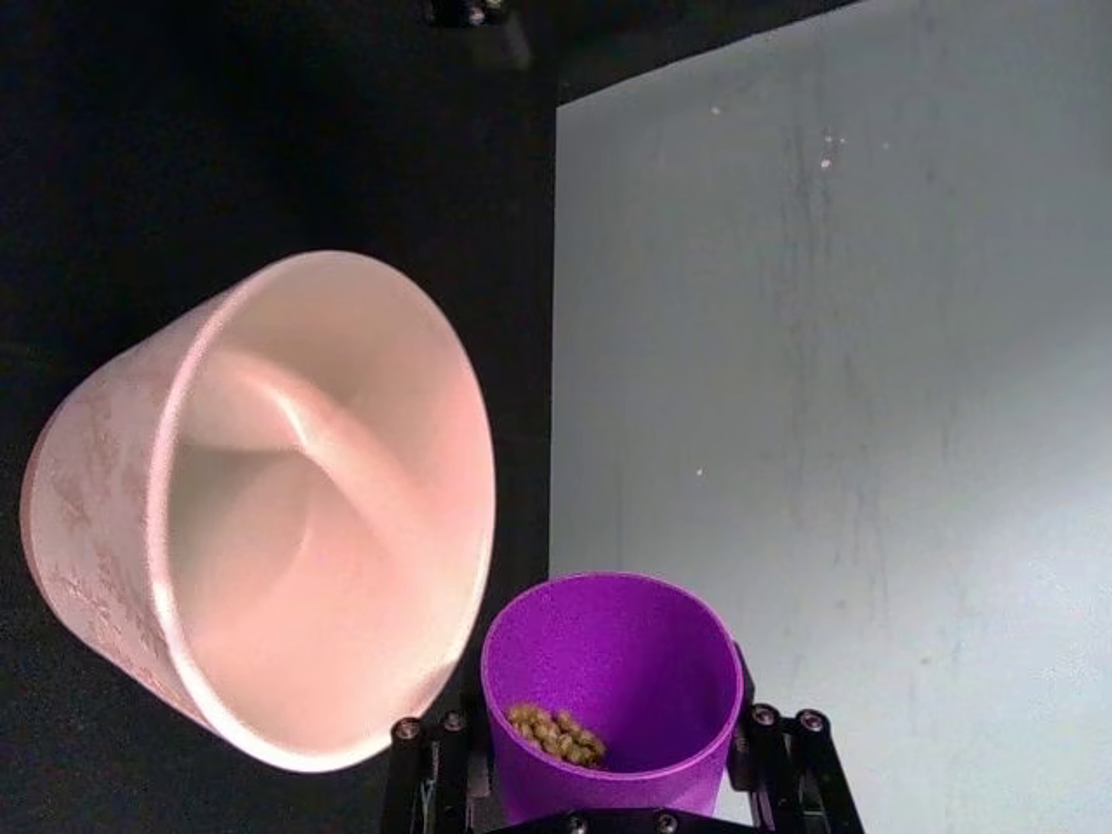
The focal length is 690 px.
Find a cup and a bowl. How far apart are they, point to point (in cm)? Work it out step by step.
Cup: at (610, 669), depth ≈ 16.6 cm
Bowl: at (296, 504), depth ≈ 24.4 cm
Offset in the image plane ≈ 11.0 cm
Depth offset = 24.4 − 16.6 = 7.8 cm
Straight-line distance = √(offset in the image plane² + depth offset²) = √(11.0² + 7.8²) = 13.5 cm
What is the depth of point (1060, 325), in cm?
61.4
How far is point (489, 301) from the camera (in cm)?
40.2
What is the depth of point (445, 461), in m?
0.24
